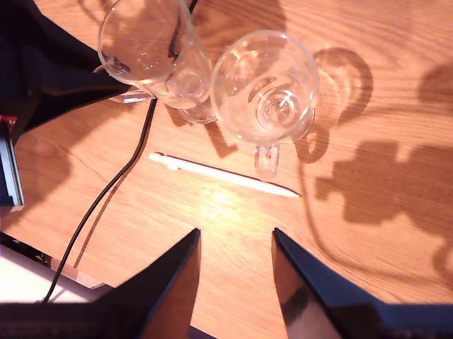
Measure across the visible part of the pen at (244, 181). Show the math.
True size ≈ 15.0 cm
Opposite edges: (149, 157), (299, 196)
Apparent size = sqrt((299 - 149)^2 + (196 - 157)^2) = 155 px
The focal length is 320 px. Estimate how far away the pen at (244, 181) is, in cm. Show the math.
Depth = focal length * true size / apparent size = 320 * 15.0 / 155 = 31.0 cm
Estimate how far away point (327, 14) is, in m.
0.280
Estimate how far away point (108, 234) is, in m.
0.339
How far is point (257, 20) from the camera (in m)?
0.296
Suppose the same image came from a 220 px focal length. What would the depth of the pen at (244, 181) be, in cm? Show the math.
Depth = focal length * true size / apparent size = 220 * 15.0 / 155 = 21.3 cm
